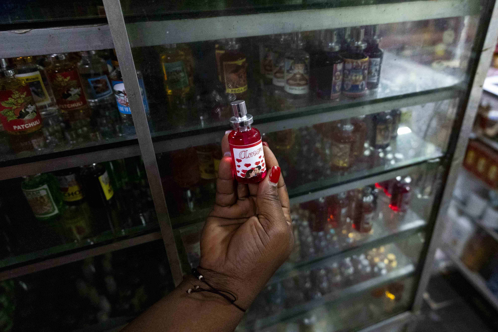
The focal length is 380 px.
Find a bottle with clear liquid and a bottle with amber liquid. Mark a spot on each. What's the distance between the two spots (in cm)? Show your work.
Bottle with clear liquid: at (297, 69), depth ≈ 51.0 cm
Bottle with amber liquid: at (68, 87), depth ≈ 48.7 cm
Difference in the image plane ≈ 29.5 cm
Depth difference = 51.0 − 48.7 = 2.3 cm
Distance = √(difference in the image plane² + depth difference²) = √(29.5² + 2.3²) = 29.6 cm
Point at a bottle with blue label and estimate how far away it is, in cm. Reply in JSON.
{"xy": [124, 97], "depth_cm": 44.7}
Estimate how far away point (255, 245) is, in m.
0.416
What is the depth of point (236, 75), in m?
0.492
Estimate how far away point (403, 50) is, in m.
0.548
